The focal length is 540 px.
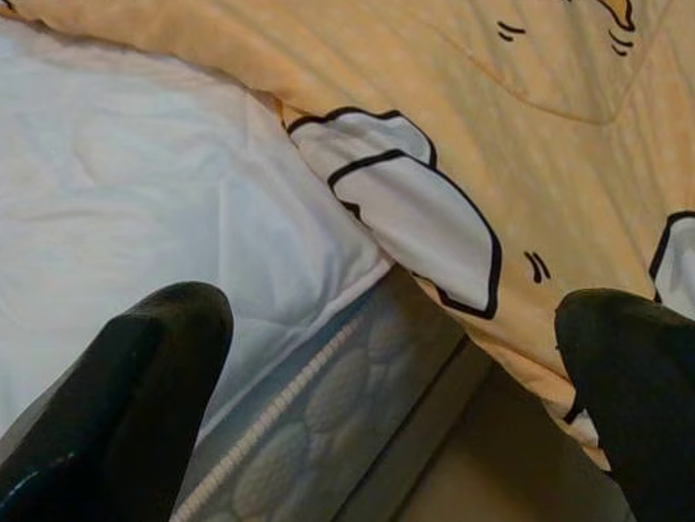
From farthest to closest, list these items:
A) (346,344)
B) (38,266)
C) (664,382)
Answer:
(346,344) → (38,266) → (664,382)

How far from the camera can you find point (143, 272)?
0.994 ft

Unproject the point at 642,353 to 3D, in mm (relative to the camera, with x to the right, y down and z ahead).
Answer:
(42, 13, 76)

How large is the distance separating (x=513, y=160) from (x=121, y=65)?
0.31 meters

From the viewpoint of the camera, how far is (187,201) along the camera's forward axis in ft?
1.09

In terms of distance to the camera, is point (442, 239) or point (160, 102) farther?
point (160, 102)

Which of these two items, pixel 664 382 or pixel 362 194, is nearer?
pixel 664 382

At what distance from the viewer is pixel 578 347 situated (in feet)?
0.31

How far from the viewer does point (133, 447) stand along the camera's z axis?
0.213ft

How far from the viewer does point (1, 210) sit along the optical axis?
1.078 ft

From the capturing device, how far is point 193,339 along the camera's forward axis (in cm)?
8.4

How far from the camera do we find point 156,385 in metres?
0.07

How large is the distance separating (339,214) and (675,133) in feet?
0.91

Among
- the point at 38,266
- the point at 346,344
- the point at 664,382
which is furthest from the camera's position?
the point at 346,344

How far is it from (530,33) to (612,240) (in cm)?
20.0

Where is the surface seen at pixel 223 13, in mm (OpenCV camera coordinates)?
(-88, -174, 377)

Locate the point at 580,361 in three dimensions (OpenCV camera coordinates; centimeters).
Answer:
(4.1, 1.8, 9.5)

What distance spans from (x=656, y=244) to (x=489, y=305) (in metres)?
0.14

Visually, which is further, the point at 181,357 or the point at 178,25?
the point at 178,25

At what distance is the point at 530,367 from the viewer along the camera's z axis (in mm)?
311

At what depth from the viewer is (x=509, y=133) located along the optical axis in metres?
0.38

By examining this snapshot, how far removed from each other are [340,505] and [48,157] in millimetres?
378

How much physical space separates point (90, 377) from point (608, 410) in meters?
0.08
